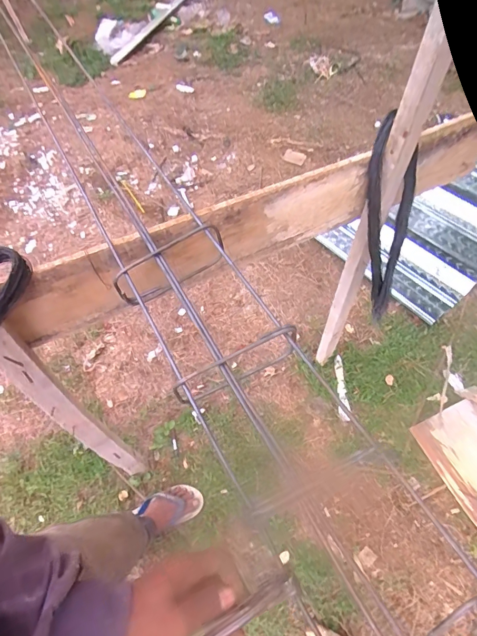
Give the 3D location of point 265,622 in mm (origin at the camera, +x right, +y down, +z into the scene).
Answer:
(69, 784, 1034)

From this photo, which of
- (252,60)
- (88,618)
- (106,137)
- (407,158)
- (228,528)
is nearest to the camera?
(88,618)

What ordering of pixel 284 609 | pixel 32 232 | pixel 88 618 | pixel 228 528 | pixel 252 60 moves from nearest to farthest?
pixel 88 618 < pixel 284 609 < pixel 228 528 < pixel 32 232 < pixel 252 60

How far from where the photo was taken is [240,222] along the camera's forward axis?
734 mm

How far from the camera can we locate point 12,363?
0.71 m

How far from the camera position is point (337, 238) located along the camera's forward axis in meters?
1.68

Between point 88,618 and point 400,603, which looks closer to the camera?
point 88,618

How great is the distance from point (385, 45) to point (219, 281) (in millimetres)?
1813

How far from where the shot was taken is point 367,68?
88.12 inches

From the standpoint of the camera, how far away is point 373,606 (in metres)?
1.04

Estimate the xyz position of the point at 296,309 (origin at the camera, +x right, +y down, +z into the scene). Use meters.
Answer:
(0.218, -0.031, 1.521)

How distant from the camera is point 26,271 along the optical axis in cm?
63.9

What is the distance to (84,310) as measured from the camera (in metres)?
0.74

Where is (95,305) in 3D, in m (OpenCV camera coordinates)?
(-0.266, -0.023, 0.744)

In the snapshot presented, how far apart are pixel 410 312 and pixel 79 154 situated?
178.3 centimetres

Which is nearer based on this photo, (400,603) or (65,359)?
(400,603)

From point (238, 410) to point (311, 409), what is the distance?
24.2 centimetres

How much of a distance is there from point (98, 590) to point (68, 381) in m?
1.18

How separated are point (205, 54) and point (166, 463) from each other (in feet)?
7.66

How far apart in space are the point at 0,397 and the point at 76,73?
1.96m

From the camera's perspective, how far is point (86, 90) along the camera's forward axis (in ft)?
7.68

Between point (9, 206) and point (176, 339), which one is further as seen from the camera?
point (9, 206)

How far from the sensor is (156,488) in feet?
4.06
